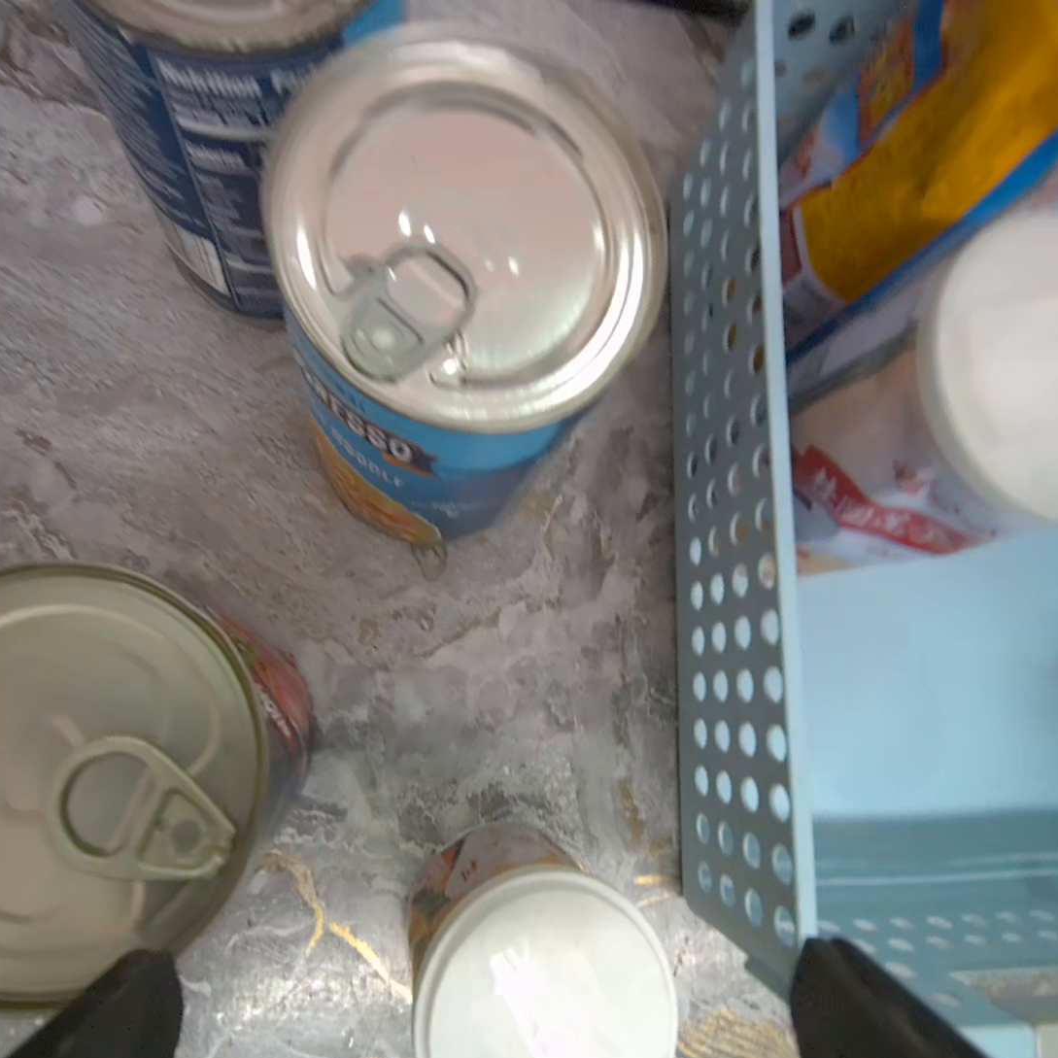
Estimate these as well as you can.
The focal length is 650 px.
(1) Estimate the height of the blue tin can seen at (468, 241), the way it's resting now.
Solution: approximately 0.109 m
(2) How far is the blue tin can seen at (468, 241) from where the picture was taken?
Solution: approximately 0.139 m
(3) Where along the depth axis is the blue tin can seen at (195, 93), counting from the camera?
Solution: approximately 0.143 m
